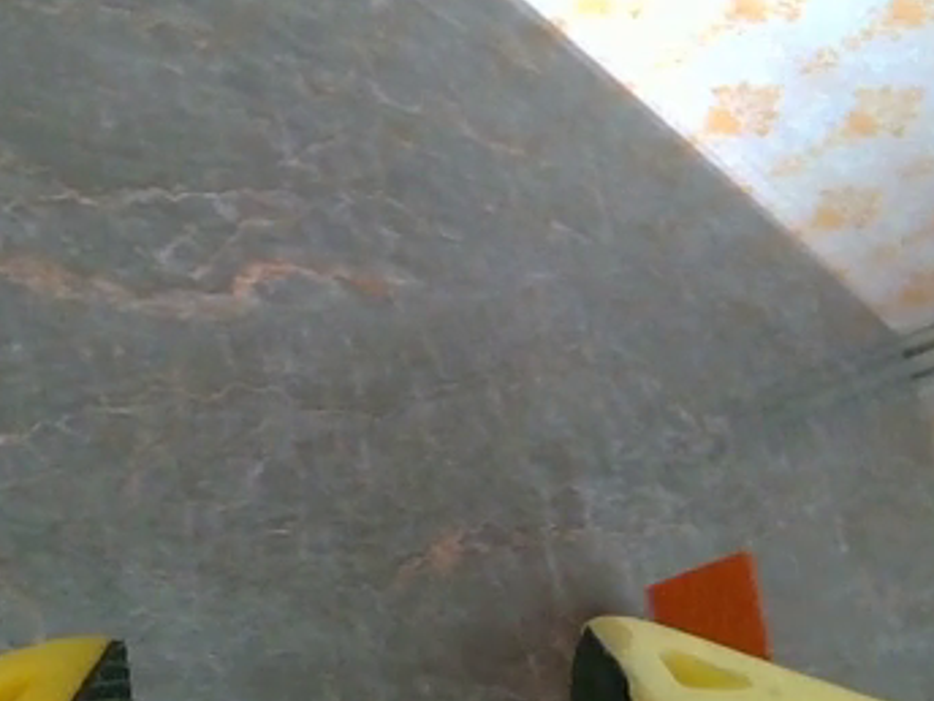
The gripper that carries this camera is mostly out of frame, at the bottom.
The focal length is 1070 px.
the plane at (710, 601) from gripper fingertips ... 14.0 in
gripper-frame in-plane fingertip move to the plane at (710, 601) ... right: 5.4 in, down: 8.5 in
